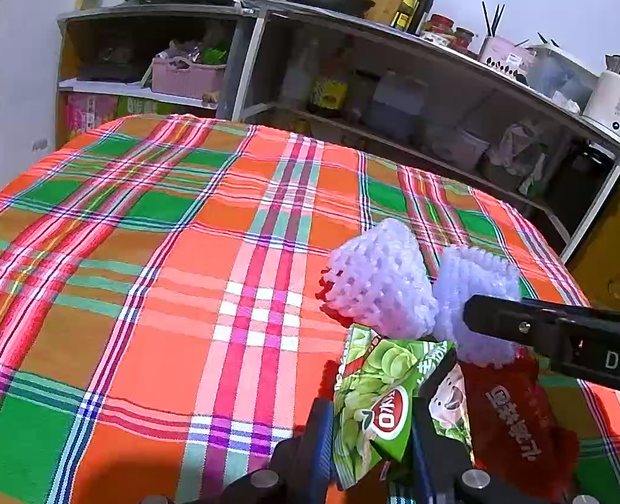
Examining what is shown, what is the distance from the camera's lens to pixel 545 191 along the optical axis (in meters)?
1.124

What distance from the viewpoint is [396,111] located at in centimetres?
110.7

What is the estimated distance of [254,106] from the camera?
1053 millimetres

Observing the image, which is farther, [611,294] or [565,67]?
[611,294]

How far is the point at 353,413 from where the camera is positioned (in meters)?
0.107

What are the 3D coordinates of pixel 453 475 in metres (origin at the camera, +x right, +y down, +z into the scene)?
(0.033, 0.052, 0.070)

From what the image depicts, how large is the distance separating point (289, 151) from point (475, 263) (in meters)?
0.278

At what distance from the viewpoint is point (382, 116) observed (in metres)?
1.126

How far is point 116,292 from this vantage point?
7.14 inches

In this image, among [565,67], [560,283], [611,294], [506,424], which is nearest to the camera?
[506,424]

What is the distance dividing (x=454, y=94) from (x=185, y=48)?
0.852 m

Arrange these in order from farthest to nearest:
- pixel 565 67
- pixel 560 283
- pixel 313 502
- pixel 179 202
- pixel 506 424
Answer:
pixel 565 67 → pixel 560 283 → pixel 179 202 → pixel 506 424 → pixel 313 502

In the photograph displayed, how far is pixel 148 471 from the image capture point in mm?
110

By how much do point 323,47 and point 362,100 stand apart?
0.223 meters

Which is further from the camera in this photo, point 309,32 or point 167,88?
point 309,32

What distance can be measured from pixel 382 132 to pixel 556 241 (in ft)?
2.175

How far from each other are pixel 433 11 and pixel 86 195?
123.4 cm

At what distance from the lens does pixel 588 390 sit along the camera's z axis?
7.70 inches

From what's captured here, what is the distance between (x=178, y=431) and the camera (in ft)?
0.419

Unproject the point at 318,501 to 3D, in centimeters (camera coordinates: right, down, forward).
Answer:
(0.0, 5.8, 7.2)

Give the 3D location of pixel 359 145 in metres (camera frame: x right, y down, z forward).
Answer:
(0.159, -0.370, 1.226)

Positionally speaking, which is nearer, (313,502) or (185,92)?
(313,502)

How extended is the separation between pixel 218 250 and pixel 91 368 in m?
0.109
